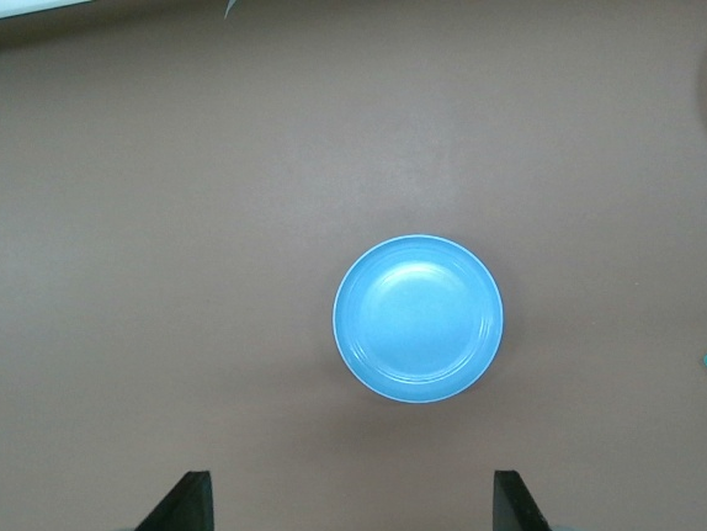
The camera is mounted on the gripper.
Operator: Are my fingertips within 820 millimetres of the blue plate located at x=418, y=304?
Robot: yes
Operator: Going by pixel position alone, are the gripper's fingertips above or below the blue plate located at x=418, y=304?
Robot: below
